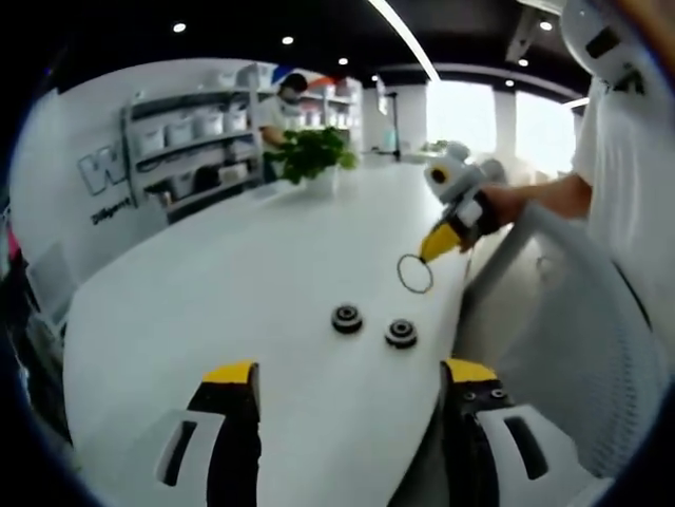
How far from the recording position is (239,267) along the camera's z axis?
1.511 ft

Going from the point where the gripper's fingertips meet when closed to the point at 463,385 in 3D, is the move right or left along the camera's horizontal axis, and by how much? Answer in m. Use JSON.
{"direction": "right", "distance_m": 0.049}

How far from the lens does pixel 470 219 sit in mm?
228

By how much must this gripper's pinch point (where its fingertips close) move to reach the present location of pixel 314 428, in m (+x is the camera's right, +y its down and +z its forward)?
(-0.034, 0.113, 0.064)

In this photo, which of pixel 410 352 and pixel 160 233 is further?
pixel 160 233

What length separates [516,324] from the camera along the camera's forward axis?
215 mm

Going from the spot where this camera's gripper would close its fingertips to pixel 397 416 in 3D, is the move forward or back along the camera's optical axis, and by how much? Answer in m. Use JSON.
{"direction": "forward", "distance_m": 0.071}

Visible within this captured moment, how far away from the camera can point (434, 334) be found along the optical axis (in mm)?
278

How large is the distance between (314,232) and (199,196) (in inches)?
74.72

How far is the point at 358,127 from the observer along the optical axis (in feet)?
13.760

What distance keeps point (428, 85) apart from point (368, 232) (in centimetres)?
535.8

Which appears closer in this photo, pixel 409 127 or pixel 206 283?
pixel 206 283

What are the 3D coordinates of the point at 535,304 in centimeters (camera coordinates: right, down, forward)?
(23.0, 5.4, 19.5)

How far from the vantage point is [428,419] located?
0.176 metres

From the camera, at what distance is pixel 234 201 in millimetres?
1044

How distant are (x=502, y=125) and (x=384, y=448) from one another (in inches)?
215.46

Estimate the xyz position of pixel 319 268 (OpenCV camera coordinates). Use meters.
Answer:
(-0.051, 0.018, 0.440)

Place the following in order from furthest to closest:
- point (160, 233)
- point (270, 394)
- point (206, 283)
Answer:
point (160, 233) → point (206, 283) → point (270, 394)

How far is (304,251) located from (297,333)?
0.241 m

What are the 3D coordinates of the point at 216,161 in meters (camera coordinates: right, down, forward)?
(-1.603, -1.230, 2.279)

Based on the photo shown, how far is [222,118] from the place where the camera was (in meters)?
1.723

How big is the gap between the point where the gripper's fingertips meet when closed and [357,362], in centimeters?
15.2

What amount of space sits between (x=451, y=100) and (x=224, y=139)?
4.607 meters

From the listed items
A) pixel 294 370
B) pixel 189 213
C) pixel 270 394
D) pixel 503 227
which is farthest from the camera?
pixel 189 213

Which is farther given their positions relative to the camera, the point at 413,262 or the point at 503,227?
the point at 413,262

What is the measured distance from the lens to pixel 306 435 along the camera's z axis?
0.172m

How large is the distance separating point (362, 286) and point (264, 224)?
44.8 centimetres
